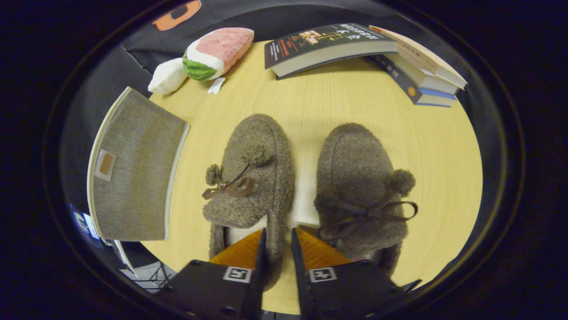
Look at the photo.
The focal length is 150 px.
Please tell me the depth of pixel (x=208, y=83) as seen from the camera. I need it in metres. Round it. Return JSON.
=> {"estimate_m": 0.31}
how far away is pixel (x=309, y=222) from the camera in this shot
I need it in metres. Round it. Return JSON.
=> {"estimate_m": 0.16}
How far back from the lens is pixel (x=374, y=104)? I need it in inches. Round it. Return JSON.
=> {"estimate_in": 8}
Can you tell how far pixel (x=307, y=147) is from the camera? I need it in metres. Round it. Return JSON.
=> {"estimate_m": 0.19}
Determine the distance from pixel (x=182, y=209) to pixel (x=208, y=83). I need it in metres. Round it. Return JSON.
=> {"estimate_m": 0.35}
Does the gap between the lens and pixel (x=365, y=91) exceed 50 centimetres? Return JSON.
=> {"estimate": false}
